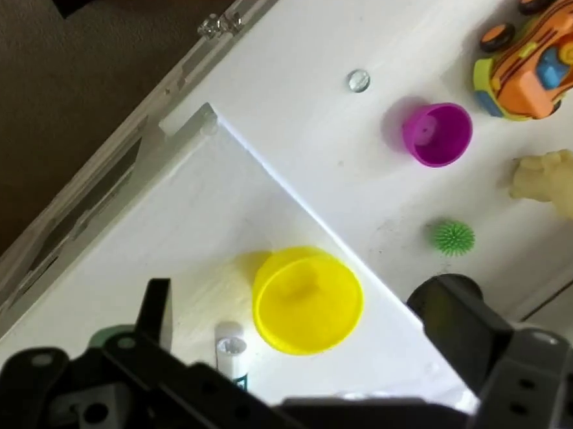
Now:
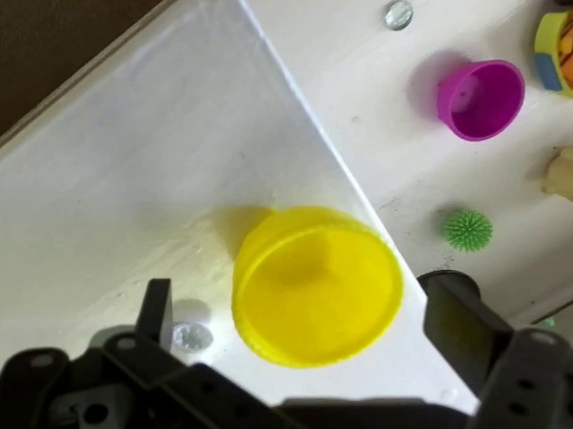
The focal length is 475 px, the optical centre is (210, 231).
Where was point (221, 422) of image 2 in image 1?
on the gripper
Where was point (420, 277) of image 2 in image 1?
[421, 284]
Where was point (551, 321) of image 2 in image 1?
[548, 308]
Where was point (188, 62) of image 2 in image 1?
[204, 170]
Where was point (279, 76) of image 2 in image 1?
[261, 169]
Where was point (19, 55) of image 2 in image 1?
[50, 137]
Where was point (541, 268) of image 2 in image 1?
[530, 260]
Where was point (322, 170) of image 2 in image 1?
[300, 221]
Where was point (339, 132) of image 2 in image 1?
[329, 175]
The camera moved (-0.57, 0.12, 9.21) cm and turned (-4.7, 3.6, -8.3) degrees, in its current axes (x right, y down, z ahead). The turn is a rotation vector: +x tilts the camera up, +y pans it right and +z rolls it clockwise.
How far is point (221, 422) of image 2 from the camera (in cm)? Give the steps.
In image 1: it moves with the camera, so can't triangulate
Estimated depth ≈ 8.2 cm
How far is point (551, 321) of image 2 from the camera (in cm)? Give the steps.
In image 1: (548, 308)
Lens distortion: small
Corrected for the turn = (548, 308) rotated by (4.7, -3.6, 8.3) degrees = (490, 309)
Parallax in x = 490 - 551 = -61 px
Pixels from centre = 490 - 210 = 280 px
Depth = (focal length * move right - pixels from centre * move ahead) / parallax = (475 * (-0.57) - 280 * 9.21) / (-61) = (-270.75 - 2578.8) / (-61) = -2849.55 / (-61) = 46.7 cm
